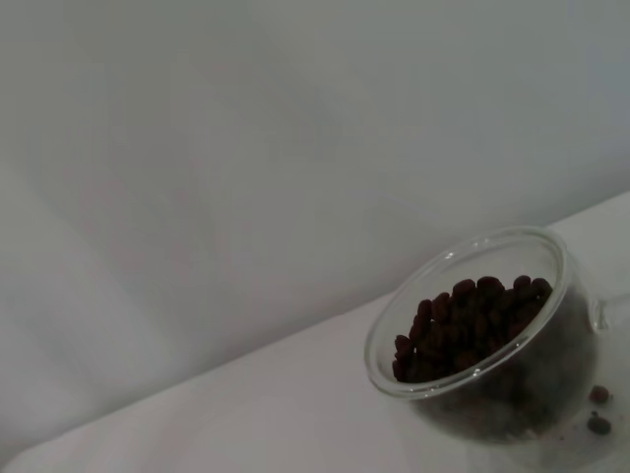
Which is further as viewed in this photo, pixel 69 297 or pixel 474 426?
pixel 69 297

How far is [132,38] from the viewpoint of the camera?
37.7cm

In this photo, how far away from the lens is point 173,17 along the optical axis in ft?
1.19

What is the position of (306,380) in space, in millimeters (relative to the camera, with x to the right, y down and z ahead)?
(-11, 100, 416)

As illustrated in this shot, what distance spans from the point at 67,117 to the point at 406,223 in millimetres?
249

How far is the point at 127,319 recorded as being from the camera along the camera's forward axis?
537 mm

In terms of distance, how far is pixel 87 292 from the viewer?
525 mm

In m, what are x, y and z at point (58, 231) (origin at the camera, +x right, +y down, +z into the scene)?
(-0.214, -0.006, 0.488)

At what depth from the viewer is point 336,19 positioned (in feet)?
1.14

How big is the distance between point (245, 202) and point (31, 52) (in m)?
0.17

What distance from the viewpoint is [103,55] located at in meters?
0.39

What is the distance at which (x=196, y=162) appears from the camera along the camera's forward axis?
16.65 inches

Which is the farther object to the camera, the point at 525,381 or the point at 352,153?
the point at 352,153

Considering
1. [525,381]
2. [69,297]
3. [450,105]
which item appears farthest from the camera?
[69,297]

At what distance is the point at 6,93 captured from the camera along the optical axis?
0.42 m

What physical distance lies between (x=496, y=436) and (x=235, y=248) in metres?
0.29

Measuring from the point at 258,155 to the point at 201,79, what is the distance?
0.06 meters

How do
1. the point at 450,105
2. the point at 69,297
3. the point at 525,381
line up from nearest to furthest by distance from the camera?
the point at 525,381, the point at 450,105, the point at 69,297

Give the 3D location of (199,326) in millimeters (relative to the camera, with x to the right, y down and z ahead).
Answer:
(-108, 78, 526)

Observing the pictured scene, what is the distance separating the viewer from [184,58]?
37.8cm

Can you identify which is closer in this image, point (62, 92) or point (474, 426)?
point (474, 426)

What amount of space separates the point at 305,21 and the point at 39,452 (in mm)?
569

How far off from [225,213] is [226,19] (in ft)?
0.47
